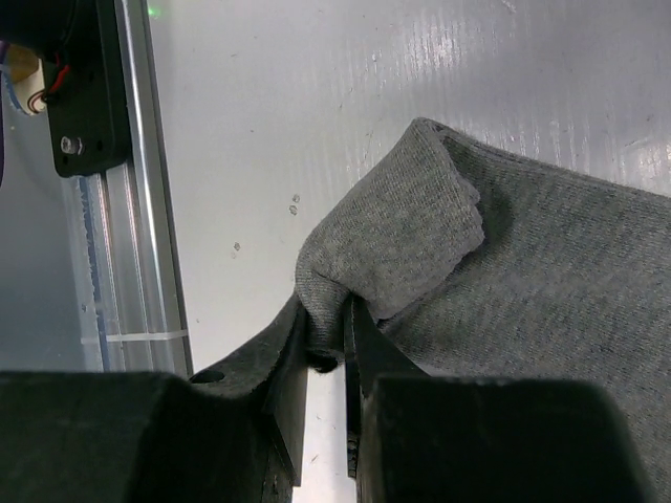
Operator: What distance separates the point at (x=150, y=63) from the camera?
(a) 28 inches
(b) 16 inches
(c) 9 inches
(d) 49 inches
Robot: c
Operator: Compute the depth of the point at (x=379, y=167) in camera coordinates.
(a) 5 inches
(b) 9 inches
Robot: a
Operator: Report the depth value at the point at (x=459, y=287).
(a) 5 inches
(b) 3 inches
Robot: a
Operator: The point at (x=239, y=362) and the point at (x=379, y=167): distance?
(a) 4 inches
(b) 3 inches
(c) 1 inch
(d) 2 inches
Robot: b
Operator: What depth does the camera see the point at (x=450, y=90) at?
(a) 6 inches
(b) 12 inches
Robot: a
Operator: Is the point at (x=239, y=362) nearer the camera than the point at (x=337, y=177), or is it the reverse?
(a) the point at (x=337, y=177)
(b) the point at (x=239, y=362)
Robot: b
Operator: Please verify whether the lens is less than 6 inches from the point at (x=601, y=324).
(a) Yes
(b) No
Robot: a
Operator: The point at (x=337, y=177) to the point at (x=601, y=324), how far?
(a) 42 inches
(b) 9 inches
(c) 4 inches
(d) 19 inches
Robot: c
